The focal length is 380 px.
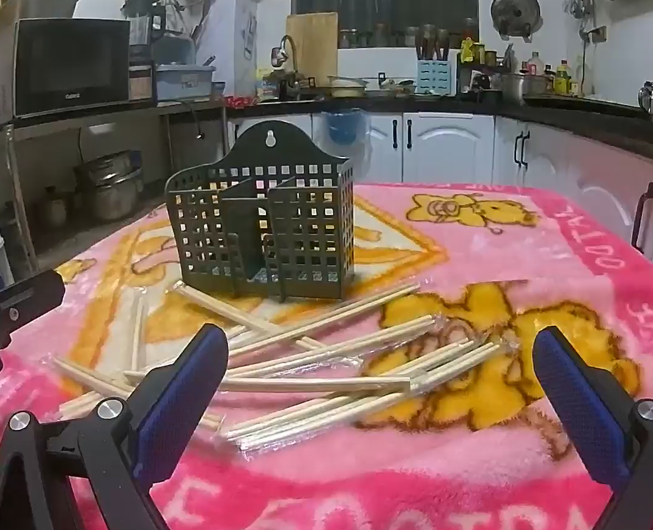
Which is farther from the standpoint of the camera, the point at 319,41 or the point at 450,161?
the point at 319,41

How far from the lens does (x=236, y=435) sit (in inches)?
7.97

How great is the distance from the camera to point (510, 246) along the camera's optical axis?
432 mm

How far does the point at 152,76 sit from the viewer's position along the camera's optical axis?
1.130 metres

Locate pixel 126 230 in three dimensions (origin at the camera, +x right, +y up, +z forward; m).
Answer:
(-0.345, 0.049, 0.579)

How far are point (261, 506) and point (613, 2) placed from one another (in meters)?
1.980

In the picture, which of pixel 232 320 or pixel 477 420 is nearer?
pixel 477 420

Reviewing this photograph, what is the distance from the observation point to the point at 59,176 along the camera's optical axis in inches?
45.07

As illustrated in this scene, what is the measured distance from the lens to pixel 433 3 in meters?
1.767

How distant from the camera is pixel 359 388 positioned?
0.230m

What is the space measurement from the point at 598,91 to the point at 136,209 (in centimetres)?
204.1

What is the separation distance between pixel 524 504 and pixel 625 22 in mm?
1780

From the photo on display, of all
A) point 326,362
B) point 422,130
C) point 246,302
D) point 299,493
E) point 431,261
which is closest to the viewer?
point 299,493

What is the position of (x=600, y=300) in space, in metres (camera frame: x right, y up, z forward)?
(0.255, -0.041, 0.285)

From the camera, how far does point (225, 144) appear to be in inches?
67.38

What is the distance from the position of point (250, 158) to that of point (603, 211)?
62.1 centimetres

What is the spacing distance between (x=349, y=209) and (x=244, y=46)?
203.4cm

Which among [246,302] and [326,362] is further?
[246,302]

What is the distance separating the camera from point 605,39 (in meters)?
1.139

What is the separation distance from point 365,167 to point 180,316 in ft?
4.702

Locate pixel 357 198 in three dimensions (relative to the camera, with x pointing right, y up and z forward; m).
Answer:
(0.055, 0.119, 0.664)

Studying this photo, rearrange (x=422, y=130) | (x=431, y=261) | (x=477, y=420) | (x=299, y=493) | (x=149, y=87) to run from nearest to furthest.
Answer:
(x=299, y=493) → (x=477, y=420) → (x=431, y=261) → (x=149, y=87) → (x=422, y=130)

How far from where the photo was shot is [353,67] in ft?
6.386
